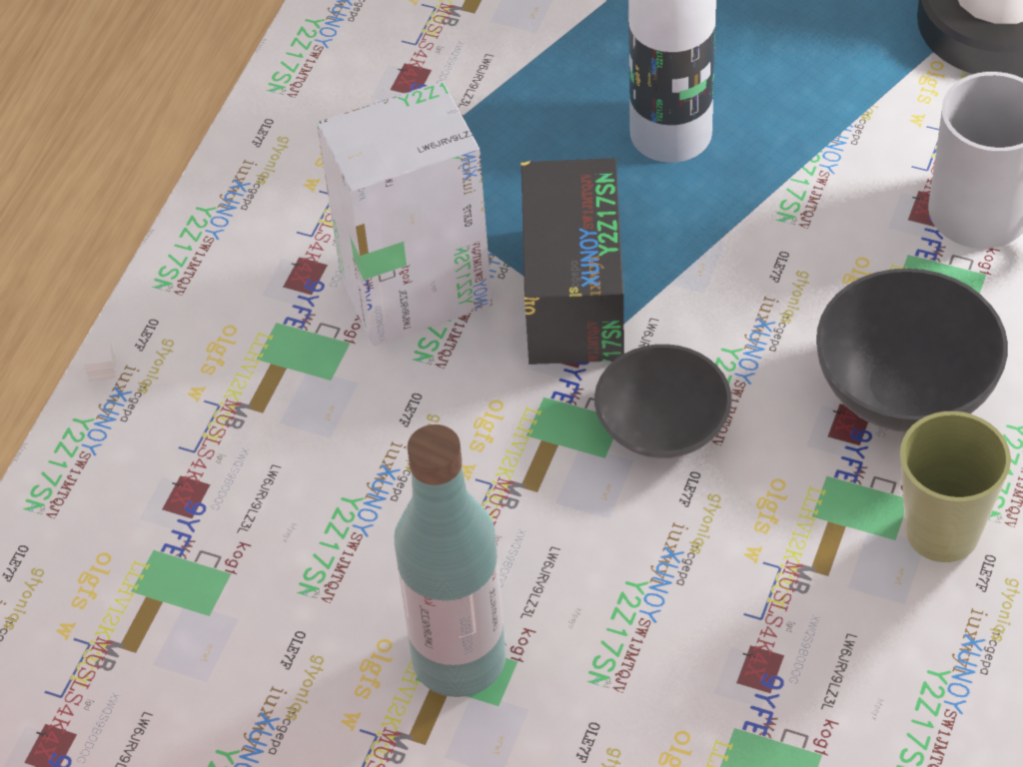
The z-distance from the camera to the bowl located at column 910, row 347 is 1.73 m.
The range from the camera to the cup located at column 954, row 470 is 1.63 m.
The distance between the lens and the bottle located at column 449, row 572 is 1.48 m.
